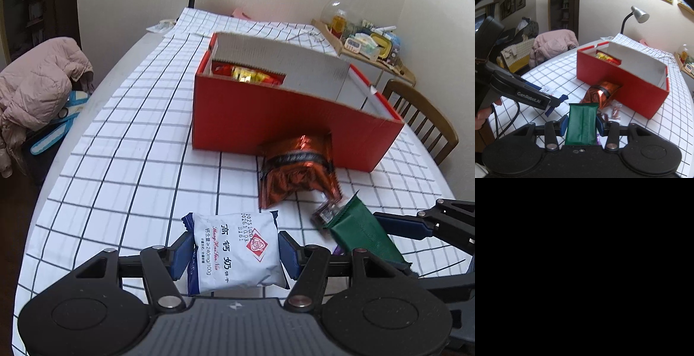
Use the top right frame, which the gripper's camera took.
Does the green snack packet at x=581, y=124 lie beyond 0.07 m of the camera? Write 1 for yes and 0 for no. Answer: 1
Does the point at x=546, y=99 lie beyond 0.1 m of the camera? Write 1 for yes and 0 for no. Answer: 1
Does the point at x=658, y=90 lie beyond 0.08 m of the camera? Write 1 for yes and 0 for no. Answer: 1
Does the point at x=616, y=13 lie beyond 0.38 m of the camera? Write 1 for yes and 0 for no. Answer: 1
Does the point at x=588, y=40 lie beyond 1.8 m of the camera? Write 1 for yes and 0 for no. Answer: 0
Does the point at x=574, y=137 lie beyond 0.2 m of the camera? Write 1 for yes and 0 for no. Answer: 0
